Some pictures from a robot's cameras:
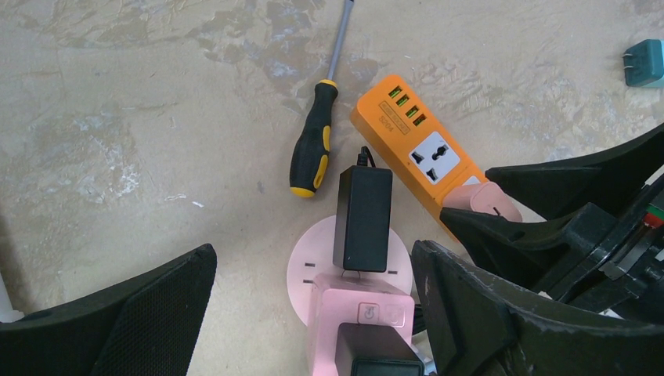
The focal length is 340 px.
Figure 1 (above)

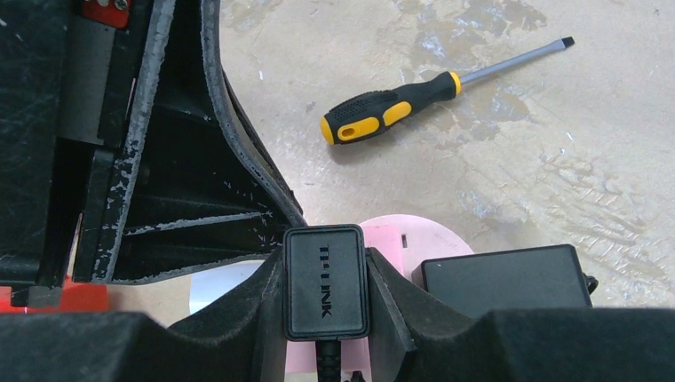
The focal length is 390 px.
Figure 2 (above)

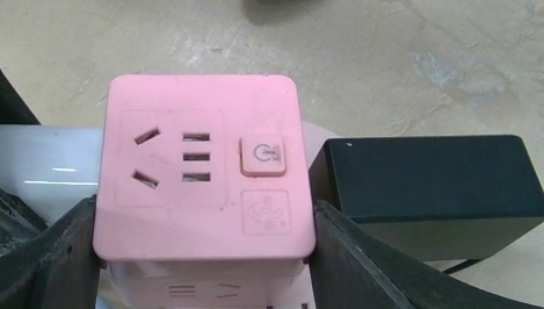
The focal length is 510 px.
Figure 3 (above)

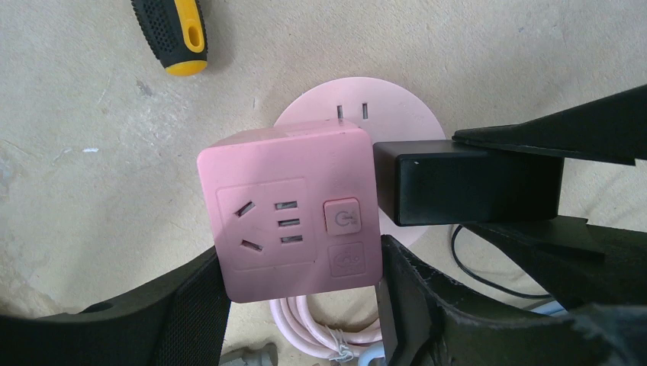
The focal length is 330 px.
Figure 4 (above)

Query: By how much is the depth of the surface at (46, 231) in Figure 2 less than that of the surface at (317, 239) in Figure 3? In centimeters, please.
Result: 4.8 centimetres
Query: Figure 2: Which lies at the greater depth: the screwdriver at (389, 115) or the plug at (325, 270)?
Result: The screwdriver
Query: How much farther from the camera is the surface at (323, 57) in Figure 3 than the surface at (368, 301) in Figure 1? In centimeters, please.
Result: 6.6 centimetres
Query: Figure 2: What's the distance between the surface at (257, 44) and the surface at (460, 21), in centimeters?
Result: 16.7 centimetres
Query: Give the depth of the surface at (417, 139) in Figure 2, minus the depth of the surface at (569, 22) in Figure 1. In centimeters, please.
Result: -7.3 centimetres
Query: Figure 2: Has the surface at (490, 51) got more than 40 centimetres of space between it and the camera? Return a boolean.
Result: False
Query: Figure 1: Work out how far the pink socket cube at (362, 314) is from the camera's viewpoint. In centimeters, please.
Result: 20.1 centimetres
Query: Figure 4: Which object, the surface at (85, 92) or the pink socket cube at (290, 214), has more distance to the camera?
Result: The surface at (85, 92)
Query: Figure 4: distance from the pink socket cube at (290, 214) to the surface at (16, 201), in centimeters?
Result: 21.2 centimetres
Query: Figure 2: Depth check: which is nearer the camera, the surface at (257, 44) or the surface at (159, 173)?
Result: The surface at (159, 173)
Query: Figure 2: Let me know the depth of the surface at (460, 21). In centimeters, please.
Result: 30.7 centimetres
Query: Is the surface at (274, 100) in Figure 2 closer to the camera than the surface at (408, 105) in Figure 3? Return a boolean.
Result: False
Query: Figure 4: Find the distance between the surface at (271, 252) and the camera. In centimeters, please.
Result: 11.2 centimetres
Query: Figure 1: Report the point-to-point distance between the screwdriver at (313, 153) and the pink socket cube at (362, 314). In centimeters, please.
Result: 12.8 centimetres
